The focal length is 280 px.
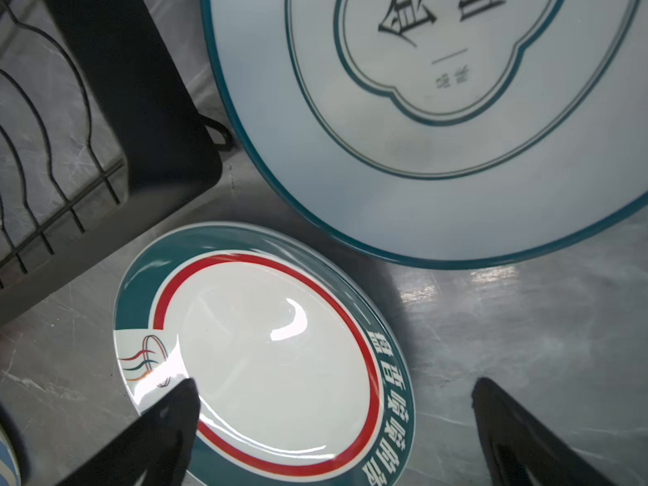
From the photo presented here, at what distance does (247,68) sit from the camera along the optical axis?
0.123 meters

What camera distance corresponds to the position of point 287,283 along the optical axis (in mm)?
166

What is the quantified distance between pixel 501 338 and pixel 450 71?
12.7cm

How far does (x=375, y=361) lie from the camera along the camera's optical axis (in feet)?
0.509

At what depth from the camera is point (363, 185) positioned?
132 mm

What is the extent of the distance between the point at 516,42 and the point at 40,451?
0.540 meters

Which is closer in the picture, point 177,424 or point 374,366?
point 177,424

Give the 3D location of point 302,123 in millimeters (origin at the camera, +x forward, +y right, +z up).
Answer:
(132, -10, 54)

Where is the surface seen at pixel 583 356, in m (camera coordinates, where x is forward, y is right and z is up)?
(0.135, 0.131, -0.054)

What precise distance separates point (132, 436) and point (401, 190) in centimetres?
12.3

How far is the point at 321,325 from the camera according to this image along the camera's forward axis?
171 millimetres

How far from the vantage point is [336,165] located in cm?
13.4

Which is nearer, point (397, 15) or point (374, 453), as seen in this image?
point (397, 15)

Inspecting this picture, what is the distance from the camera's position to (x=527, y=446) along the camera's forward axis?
0.223 ft

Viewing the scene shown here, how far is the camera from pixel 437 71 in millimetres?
118

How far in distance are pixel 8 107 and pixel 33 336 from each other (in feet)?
0.620

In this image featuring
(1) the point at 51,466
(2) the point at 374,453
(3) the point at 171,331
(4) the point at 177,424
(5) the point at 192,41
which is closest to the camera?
(4) the point at 177,424

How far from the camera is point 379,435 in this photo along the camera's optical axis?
167 millimetres

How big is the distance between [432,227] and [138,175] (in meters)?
0.118

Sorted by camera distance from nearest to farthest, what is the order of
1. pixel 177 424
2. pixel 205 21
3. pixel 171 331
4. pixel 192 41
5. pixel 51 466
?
pixel 177 424
pixel 205 21
pixel 192 41
pixel 171 331
pixel 51 466

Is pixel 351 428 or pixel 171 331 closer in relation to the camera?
pixel 351 428

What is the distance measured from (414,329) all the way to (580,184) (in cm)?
10.0

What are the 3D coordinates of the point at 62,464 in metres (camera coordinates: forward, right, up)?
(0.323, -0.286, -0.228)
